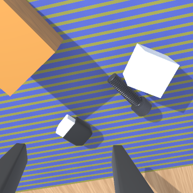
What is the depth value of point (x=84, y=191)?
28.9 cm

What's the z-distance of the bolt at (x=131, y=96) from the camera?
21.4 cm

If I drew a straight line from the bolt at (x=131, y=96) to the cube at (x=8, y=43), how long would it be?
12.1 cm

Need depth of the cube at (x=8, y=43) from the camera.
15.2 cm

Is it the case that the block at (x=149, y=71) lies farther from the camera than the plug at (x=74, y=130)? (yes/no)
no

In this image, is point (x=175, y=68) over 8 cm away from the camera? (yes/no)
yes

